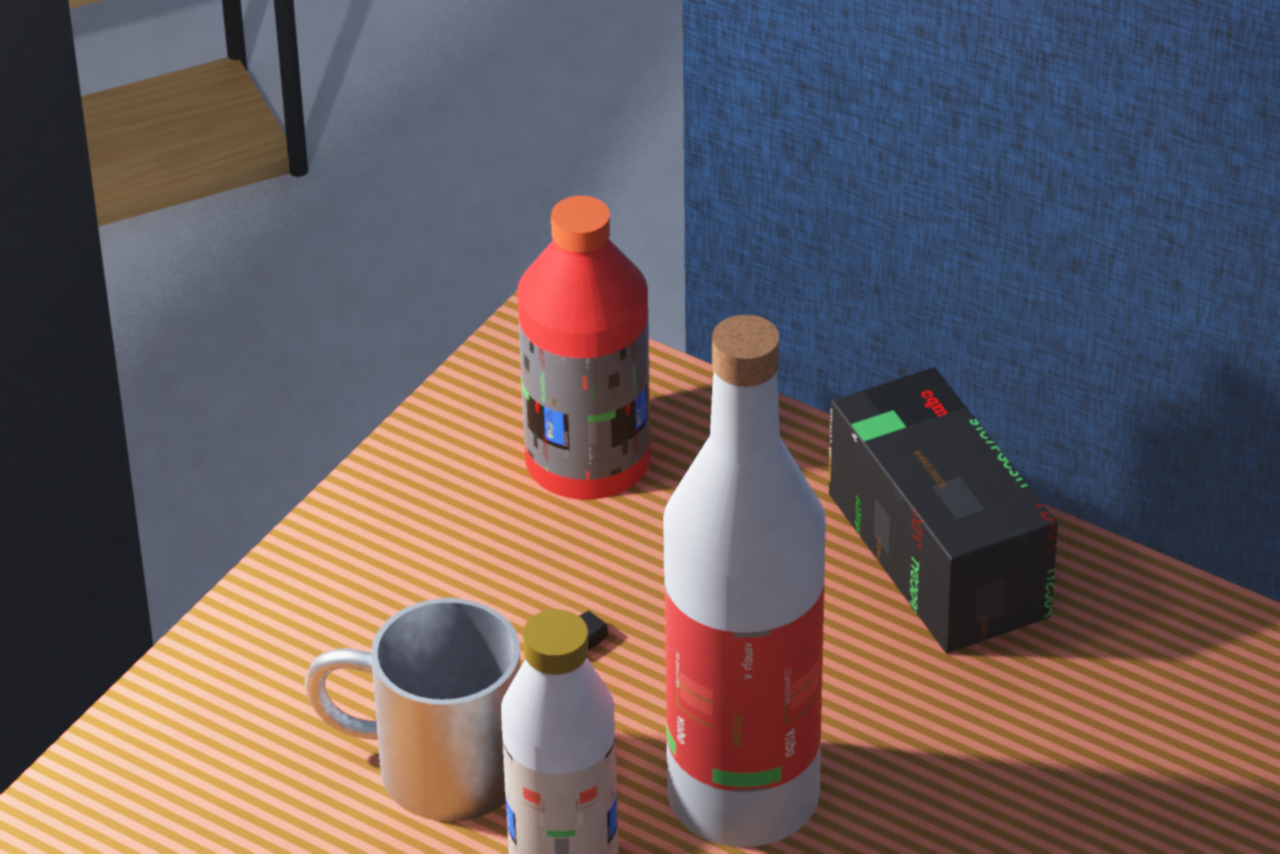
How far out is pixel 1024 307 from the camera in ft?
7.96

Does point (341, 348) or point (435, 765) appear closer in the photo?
point (435, 765)

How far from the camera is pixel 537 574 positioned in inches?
86.45

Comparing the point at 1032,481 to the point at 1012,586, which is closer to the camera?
the point at 1012,586

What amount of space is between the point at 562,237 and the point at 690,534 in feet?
0.87

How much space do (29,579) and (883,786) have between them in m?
0.79

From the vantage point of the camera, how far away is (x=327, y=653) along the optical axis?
2.06 metres

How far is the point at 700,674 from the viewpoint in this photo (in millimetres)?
1980

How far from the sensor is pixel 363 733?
208.3 cm

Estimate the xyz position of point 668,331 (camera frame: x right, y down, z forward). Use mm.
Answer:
(23, -78, 3402)

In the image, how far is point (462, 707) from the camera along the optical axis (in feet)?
6.61

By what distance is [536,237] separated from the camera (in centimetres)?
349.3

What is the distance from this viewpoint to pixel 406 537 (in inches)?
87.32

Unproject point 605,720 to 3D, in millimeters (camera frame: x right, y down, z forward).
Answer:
(-16, 138, 1952)

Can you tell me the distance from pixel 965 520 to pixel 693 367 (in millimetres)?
250

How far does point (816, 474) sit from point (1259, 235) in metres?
0.28

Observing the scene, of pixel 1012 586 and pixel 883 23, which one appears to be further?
pixel 883 23
